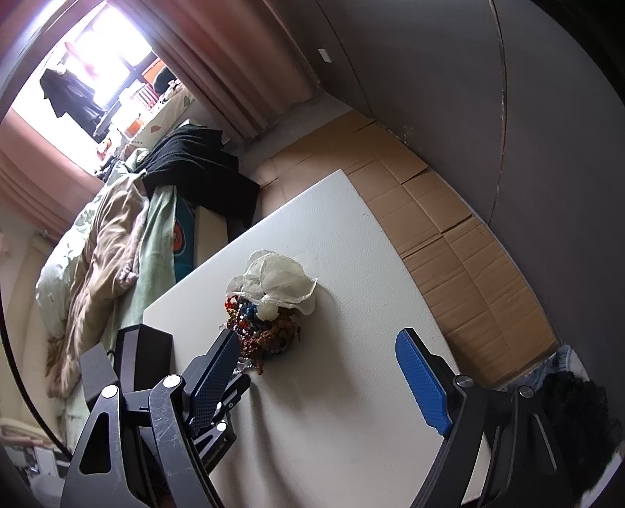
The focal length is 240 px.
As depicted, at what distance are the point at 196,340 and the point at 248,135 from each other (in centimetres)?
147.7

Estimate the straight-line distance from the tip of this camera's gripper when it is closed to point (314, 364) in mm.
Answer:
81

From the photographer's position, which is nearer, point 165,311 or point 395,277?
point 395,277

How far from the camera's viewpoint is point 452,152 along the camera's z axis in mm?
540

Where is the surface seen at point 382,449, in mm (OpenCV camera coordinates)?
(50, 136, 139)

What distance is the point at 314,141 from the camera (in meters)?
1.115

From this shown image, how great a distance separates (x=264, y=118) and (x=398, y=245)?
125.5cm

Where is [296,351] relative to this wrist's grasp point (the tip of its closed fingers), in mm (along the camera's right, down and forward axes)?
(-19, 38, 80)

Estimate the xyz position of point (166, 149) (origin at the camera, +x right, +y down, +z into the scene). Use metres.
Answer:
(-0.665, -0.530, 0.823)

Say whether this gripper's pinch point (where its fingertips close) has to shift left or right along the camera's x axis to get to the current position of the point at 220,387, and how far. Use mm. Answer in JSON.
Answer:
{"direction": "left", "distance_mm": 40}

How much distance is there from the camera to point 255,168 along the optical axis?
4.171 feet

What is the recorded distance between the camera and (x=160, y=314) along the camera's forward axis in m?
0.342

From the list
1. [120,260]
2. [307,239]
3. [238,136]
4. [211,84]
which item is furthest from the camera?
[238,136]

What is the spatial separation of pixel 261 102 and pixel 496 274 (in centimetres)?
153.0

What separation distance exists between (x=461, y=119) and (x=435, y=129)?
0.152 m

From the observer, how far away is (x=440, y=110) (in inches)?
18.07

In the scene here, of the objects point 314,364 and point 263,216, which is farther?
point 263,216

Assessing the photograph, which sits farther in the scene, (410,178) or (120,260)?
(410,178)

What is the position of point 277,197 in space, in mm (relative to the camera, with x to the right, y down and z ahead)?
(-176, -324, 1045)

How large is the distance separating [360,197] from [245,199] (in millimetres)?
906

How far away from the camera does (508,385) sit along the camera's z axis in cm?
38.5

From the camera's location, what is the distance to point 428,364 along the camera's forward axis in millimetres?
79

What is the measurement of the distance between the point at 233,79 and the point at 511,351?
175.5 centimetres

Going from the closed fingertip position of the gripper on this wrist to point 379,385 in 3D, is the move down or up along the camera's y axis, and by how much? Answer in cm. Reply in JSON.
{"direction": "down", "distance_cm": 5.2}

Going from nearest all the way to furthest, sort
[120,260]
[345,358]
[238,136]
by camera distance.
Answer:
[345,358]
[120,260]
[238,136]

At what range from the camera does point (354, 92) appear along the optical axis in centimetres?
91.6

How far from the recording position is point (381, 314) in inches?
7.33
